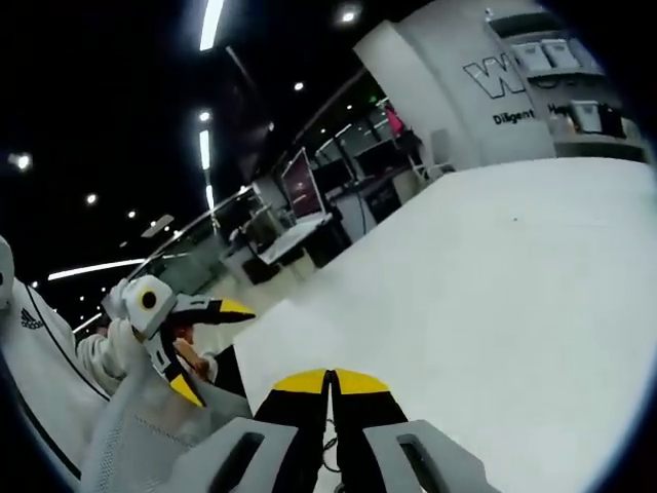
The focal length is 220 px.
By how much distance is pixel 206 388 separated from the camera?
0.880 feet

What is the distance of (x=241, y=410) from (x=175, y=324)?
0.178 metres

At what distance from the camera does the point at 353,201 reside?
2206 mm

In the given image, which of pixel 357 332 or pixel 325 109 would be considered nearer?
pixel 357 332

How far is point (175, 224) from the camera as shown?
398.4cm

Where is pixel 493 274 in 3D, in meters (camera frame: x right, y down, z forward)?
(0.249, 0.021, 0.266)

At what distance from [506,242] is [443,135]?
84.70 inches

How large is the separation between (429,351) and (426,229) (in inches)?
15.02

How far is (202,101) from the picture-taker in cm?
187.1

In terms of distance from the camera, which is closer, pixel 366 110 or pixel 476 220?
pixel 476 220

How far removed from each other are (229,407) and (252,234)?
392.8cm

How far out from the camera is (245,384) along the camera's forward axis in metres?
0.334

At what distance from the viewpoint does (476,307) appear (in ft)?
0.783

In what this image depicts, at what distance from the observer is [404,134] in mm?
2066

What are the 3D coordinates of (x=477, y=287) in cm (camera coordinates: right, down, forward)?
(21.6, 3.9, 26.7)

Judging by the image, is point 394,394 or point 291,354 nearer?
point 394,394

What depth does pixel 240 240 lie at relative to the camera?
3.862 m

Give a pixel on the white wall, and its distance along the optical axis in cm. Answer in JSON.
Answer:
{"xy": [452, 103], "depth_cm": 152.9}
